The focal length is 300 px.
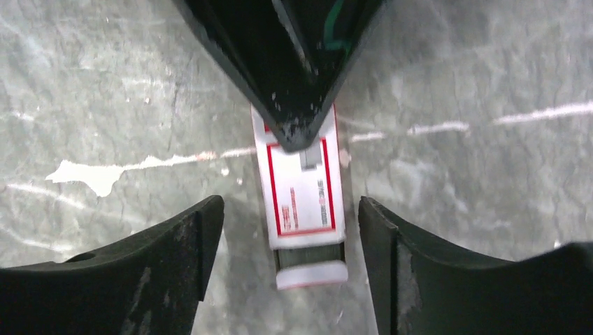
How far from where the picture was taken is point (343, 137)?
0.152m

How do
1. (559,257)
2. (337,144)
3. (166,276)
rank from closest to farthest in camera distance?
(559,257)
(166,276)
(337,144)

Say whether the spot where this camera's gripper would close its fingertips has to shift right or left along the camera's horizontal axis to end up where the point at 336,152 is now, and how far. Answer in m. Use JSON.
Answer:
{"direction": "right", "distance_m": 0.021}

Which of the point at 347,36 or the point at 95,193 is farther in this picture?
the point at 95,193

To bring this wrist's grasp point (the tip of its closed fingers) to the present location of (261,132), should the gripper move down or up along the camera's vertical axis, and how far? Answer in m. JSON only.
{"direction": "up", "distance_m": 0.034}

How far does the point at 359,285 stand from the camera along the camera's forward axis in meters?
0.161

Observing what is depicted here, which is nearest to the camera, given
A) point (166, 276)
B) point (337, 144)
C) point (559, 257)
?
point (559, 257)

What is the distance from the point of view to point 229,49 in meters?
0.093

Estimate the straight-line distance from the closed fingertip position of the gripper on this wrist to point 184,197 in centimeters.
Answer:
5.5

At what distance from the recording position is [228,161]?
0.153 meters

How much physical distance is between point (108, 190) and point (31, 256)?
57 mm

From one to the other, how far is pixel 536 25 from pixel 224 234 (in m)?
0.186

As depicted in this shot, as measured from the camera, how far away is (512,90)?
0.148 meters

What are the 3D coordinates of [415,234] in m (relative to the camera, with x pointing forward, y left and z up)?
(0.092, -0.034, -0.021)

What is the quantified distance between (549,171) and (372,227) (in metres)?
0.106

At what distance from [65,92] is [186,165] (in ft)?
0.229

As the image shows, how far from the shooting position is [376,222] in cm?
11.3

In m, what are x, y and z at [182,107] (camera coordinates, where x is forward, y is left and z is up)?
(0.150, 0.060, 0.029)

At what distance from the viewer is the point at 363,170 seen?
0.154 metres

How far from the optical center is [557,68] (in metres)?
0.147

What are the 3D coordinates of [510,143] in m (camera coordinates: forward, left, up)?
(0.152, -0.105, 0.011)

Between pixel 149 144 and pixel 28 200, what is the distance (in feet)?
0.236

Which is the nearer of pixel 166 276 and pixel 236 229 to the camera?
pixel 166 276

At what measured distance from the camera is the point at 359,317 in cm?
16.3

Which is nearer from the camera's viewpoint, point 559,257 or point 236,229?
point 559,257

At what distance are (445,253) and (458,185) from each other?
0.092 meters

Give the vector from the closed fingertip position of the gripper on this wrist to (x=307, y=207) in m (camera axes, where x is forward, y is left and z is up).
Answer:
(-0.010, -0.008, 0.000)
